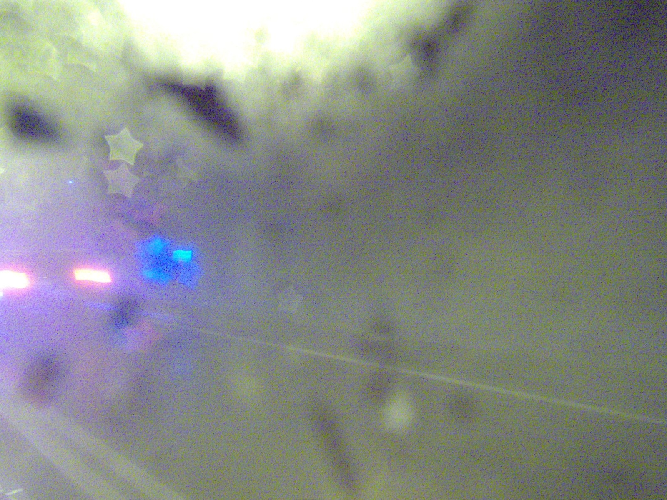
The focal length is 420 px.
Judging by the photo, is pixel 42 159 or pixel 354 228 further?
pixel 42 159

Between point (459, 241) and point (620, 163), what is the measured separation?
2242 mm

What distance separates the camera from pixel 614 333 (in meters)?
5.38

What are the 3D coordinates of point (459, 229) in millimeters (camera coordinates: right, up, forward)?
(1978, 316, 6690)

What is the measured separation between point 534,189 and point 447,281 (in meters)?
1.81

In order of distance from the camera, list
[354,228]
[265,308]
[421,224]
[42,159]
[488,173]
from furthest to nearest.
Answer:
[42,159]
[265,308]
[354,228]
[421,224]
[488,173]

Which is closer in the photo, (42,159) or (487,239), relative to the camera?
(487,239)

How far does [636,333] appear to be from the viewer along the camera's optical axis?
5.25m

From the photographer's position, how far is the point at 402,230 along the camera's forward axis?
7.30m

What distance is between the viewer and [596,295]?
5.50 meters

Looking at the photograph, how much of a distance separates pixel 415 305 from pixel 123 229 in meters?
11.1

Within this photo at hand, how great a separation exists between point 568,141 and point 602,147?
39cm

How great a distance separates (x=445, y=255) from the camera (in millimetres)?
6798

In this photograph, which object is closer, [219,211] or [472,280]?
[472,280]

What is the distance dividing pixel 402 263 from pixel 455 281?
989mm

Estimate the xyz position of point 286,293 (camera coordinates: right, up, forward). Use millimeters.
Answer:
(-1006, -903, 8827)

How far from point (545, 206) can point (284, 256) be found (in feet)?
16.8

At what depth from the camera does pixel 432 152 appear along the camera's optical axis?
6816mm

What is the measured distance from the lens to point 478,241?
21.3 ft

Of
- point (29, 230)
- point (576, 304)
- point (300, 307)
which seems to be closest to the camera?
point (576, 304)

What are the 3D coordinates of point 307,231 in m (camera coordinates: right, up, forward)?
(-0.56, 0.38, 8.63)

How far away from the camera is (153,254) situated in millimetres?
12575

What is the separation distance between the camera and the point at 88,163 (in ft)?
45.9
